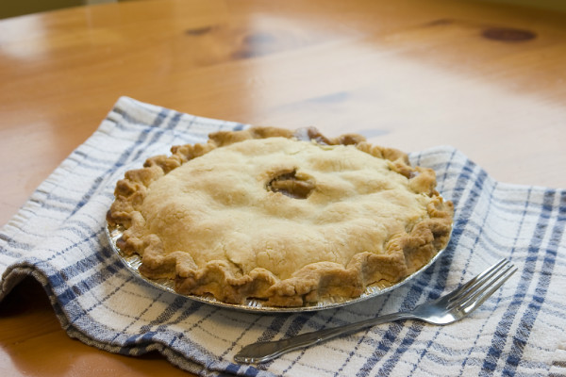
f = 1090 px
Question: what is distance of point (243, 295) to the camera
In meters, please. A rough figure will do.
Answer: 0.65 m from the camera.

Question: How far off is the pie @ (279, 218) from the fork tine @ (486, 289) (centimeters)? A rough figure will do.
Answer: About 14 cm.

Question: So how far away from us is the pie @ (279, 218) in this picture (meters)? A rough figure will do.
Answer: 0.70 m or so.

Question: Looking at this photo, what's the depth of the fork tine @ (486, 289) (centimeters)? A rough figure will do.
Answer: It's 70 cm away.

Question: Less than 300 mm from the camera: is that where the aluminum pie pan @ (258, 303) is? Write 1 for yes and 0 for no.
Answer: 0

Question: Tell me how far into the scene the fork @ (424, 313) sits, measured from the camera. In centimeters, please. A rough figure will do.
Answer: That's 68 cm.

